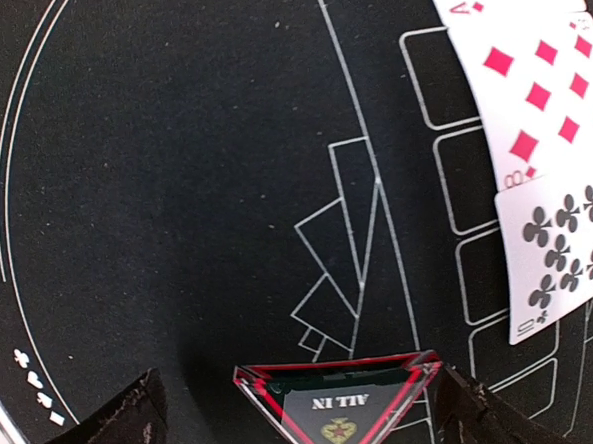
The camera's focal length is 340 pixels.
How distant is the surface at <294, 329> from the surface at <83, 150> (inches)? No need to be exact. They're about 4 inches apart.
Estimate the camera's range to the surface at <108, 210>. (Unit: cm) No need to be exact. I'd estimate 10 centimeters.
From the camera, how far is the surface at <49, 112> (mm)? Around 93 millimeters.
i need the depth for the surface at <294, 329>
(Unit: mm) Close to 106 millimeters.
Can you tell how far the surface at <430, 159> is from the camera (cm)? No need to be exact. 10 centimeters, roughly.
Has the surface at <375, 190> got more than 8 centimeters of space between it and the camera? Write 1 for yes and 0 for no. 1
